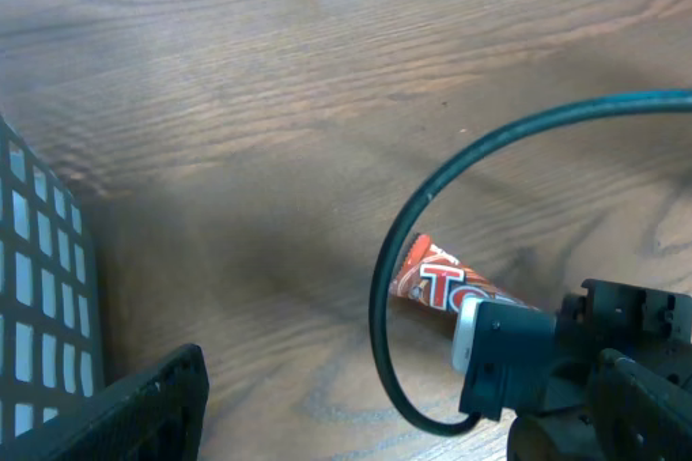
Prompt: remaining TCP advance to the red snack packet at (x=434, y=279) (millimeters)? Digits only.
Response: 199

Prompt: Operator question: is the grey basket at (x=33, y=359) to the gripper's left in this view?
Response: yes

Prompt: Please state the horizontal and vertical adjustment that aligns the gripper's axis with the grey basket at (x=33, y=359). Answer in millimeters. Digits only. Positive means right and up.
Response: -169, -76

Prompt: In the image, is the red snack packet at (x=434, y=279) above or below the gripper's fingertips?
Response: above

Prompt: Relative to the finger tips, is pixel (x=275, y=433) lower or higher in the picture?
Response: lower

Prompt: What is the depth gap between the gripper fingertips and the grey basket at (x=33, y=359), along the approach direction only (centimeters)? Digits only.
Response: 8.1

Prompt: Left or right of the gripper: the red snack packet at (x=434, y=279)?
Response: right

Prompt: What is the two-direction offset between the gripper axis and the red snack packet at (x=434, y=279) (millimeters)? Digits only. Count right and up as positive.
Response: 25, -111

